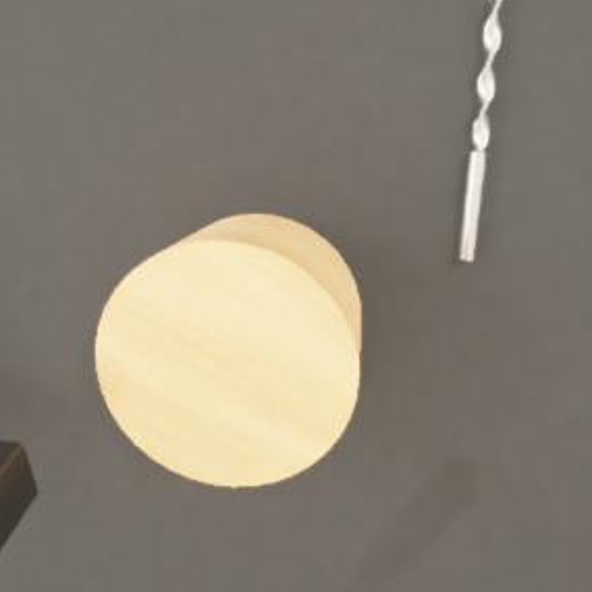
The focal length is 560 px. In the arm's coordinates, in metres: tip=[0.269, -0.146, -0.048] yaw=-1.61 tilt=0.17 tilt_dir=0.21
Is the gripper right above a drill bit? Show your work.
Drill bit: pixel (480, 136)
Where the gripper would land: (340, 375)
Offset right in the picture ≈ 0.028 m
Offset up in the picture ≈ 0.059 m
Picture right, in the arm's axes = (cos(yaw), sin(yaw)) = (cos(-1.61), sin(-1.61)) = (-0.039, -0.999)
Picture up, in the arm's axes = (-sin(yaw), cos(yaw)) = (0.999, -0.039)
Move = offset right × picture right + offset up × picture up = 0.028 × (-0.039, -0.999) + 0.059 × (0.999, -0.039) = (0.058, -0.030) m
New position = tip + move = (0.269, -0.146) + (0.058, -0.030) = (0.327, -0.176) m
Distance to move = √(0.058² + (-0.030)²) = 0.065 m
Lined up (within 0.02 m)? 0.065 ≥ 0.02, so no
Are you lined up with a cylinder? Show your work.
Cylinder: pixel (233, 352)
Where the gripper would land: (340, 375)
Offset right in the picture ≈ -0.019 m
Offset up in the picture ≈ 0.019 m
Picture right, in the arm's axes = (cos(yaw), sin(yaw)) = (cos(-1.61), sin(-1.61)) = (-0.039, -0.999)
Picture up, in the arm's axes = (-sin(yaw), cos(yaw)) = (0.999, -0.039)
Move = offset right × picture right + offset up × picture up = -0.019 × (-0.039, -0.999) + 0.019 × (0.999, -0.039) = (0.020, 0.018) m
New position = tip + move = (0.269, -0.146) + (0.020, 0.018) = (0.289, -0.128) m
Distance to move = √(0.020² + 0.018²) = 0.027 m
Lined up (within 0.02 m)? 0.027 ≥ 0.02, so no
